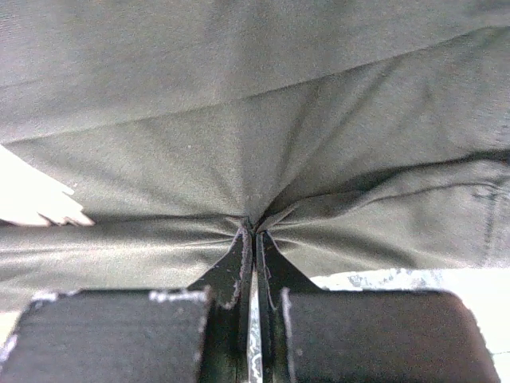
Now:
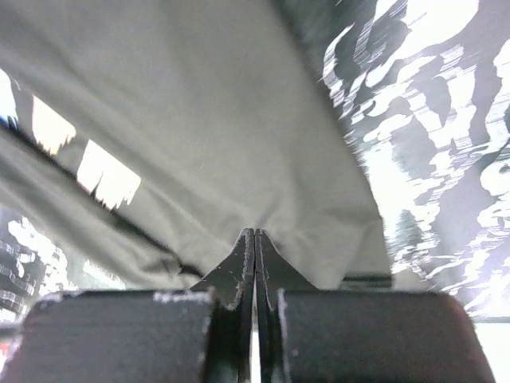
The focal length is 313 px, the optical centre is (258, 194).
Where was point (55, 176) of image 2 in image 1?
out of view
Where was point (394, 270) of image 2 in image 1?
hidden
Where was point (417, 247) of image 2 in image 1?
hidden
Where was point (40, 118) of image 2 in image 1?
out of view
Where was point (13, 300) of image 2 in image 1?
out of view
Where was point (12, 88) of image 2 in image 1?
out of view
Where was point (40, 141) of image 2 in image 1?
out of view
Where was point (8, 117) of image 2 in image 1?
out of view
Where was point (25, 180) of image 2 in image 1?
out of view
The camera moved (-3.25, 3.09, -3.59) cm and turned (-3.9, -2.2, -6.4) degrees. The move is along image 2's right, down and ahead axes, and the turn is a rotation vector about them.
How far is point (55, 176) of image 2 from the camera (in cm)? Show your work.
Match in image 1: out of view, so can't triangulate
Estimated depth ≈ 21.7 cm
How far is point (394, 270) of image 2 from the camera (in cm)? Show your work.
Match in image 1: hidden, so can't triangulate
Estimated depth ≈ 30.8 cm
